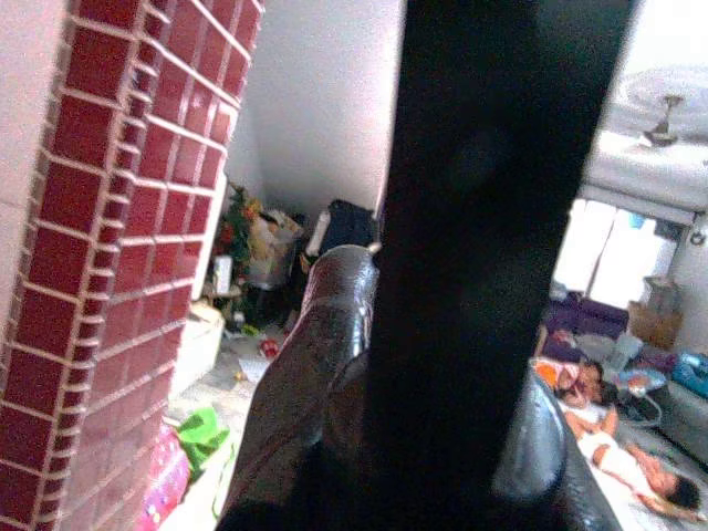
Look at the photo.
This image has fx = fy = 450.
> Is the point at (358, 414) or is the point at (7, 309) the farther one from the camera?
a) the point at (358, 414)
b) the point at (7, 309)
b
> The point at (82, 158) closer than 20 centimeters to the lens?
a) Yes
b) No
b
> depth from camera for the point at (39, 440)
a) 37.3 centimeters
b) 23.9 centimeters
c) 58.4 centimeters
a
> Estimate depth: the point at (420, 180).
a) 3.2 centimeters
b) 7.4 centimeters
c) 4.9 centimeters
c
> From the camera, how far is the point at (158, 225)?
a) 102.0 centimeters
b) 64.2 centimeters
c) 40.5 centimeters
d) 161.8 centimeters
c
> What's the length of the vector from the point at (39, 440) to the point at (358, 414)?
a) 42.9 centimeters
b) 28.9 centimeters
a
